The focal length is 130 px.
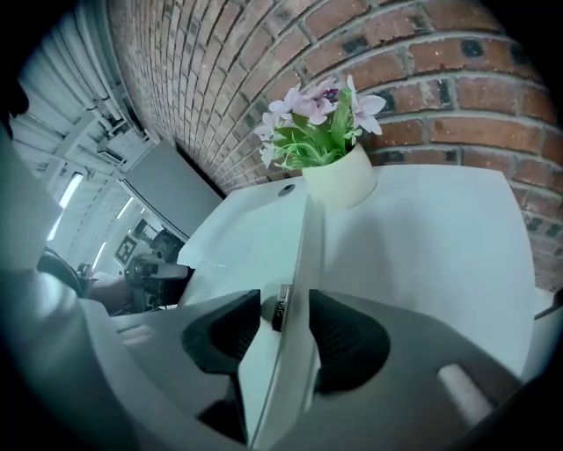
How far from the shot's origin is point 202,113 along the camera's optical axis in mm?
436

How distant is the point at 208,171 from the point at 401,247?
1302 mm

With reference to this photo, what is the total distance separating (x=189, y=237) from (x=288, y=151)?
1229mm

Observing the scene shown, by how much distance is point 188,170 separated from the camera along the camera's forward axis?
3.303 ft

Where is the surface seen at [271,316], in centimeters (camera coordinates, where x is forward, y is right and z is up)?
(9.9, -0.8, -7.8)

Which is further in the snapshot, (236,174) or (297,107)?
(236,174)

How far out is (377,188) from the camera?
19.0 cm

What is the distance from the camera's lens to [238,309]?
76mm

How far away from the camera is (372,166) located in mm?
251

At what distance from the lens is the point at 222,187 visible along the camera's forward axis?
3.866ft

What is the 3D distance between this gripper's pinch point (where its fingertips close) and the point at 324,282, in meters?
0.078

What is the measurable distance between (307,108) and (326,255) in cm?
19.9

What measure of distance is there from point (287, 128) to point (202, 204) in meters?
1.200

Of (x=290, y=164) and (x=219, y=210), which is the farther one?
(x=219, y=210)

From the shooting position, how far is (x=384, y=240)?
0.138 meters

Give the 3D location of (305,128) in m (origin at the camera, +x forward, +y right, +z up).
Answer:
(0.157, 0.033, 0.131)

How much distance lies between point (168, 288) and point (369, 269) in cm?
35.3

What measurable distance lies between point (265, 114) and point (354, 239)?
25.8 centimetres

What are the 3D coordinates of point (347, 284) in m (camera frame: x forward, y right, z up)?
(0.135, 0.075, -0.068)

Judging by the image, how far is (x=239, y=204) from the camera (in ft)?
1.954

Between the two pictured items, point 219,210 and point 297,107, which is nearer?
point 297,107

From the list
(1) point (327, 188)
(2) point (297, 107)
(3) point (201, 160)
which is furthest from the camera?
(3) point (201, 160)

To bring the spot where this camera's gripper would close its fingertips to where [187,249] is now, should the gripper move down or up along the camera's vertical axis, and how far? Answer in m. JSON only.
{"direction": "down", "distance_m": 0.099}

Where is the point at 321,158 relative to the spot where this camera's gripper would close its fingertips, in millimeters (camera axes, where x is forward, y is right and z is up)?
(71, 65, 148)

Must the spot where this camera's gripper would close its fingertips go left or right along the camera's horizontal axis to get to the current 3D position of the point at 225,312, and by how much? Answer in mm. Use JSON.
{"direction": "left", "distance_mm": 25}

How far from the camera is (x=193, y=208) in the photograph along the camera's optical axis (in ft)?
3.527

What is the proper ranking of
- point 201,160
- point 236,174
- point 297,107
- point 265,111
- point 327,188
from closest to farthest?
1. point 297,107
2. point 327,188
3. point 265,111
4. point 236,174
5. point 201,160
